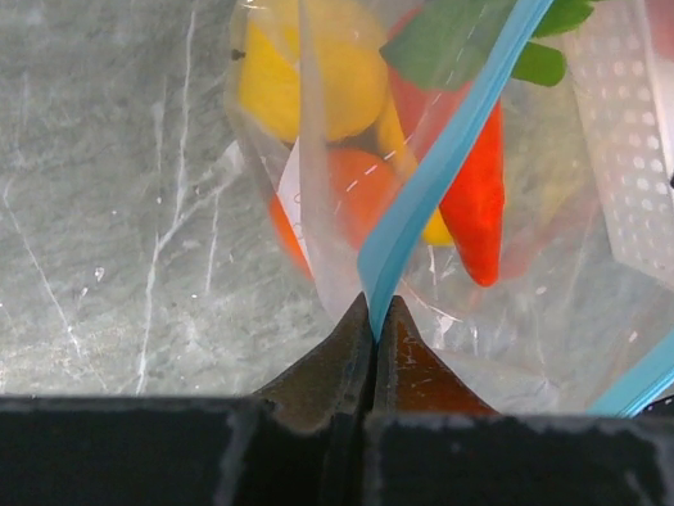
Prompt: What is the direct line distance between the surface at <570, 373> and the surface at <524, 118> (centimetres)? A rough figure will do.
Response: 21 cm.

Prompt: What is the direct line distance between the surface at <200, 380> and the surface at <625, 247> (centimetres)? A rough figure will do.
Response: 30 cm.

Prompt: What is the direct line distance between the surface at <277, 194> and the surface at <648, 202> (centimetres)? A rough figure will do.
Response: 23 cm.

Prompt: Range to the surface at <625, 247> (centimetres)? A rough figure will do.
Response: 38 cm.

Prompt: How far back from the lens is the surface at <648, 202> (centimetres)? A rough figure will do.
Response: 33 cm.

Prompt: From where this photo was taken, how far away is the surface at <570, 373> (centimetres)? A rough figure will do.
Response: 42 cm.

